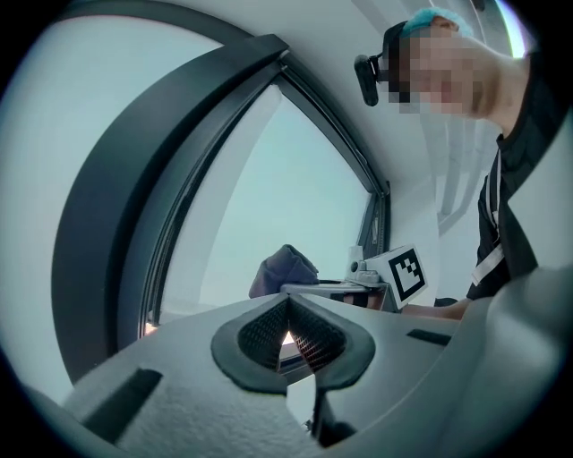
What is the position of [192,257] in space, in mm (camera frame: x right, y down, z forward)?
(-222, 69, 279)

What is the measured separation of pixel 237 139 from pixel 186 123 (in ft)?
0.72

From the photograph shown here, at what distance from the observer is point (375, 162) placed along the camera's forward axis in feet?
1.78

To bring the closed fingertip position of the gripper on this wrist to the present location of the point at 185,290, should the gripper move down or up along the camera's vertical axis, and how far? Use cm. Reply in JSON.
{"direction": "down", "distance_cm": 10.0}

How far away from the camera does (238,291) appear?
0.35 meters

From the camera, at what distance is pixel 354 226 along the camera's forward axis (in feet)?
2.25

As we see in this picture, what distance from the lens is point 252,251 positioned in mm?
371

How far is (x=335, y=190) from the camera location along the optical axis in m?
0.55

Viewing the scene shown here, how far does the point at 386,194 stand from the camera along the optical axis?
0.68 m

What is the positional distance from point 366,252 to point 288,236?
1.644 feet

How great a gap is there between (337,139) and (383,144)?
25.2 centimetres

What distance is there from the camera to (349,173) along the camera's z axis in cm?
61.1

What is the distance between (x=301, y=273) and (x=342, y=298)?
0.187 ft

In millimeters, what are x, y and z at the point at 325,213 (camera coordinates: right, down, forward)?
(160, -60, 530)

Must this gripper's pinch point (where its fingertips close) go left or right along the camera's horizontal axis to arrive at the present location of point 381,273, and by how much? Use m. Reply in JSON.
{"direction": "right", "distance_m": 0.107}

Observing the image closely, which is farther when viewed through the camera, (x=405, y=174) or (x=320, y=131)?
(x=405, y=174)

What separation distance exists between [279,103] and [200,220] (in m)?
0.44

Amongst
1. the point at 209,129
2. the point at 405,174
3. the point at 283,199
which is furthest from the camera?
the point at 405,174

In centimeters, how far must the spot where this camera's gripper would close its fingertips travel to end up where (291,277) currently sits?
5.2

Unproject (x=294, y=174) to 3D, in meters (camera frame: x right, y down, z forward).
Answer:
(0.027, -0.175, 0.425)

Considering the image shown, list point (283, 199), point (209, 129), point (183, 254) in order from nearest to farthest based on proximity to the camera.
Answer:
1. point (209, 129)
2. point (183, 254)
3. point (283, 199)

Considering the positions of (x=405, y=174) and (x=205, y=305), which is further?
(x=405, y=174)

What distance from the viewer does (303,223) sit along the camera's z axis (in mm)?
468

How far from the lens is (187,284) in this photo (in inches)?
10.77

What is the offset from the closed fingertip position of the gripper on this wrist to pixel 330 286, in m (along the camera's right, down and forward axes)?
(0.043, 0.013, 0.032)

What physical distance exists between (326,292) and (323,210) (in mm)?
423
